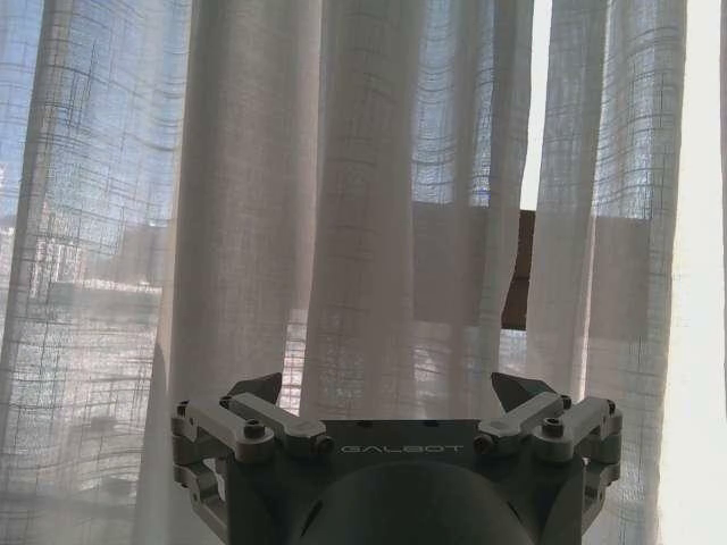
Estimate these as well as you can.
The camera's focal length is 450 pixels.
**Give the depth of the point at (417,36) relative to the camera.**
Around 48.4 cm

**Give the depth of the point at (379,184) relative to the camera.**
Around 43.6 cm

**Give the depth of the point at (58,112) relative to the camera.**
Around 47.3 cm

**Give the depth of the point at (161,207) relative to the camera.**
Around 53.6 cm

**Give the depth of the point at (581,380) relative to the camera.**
Around 44.5 cm

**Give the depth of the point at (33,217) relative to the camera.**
Around 46.2 cm

